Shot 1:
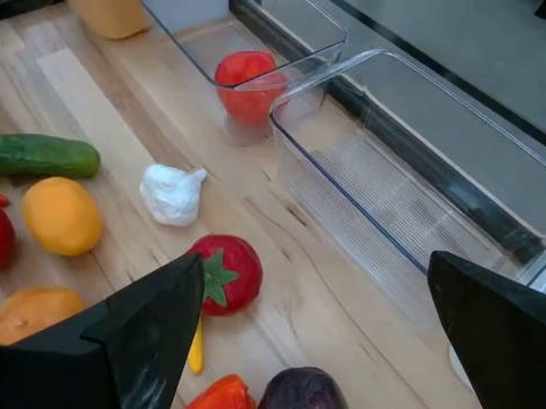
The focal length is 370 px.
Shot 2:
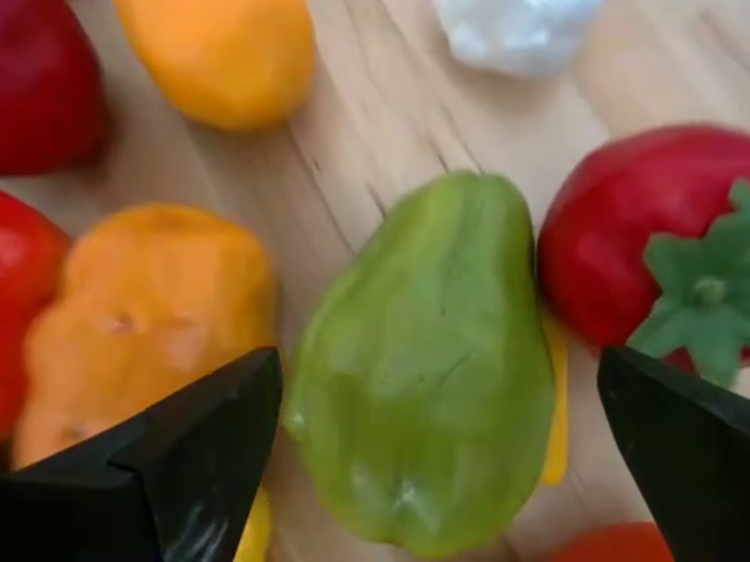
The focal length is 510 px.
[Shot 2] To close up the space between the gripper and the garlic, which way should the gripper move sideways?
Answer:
right
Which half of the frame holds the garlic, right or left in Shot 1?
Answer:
left
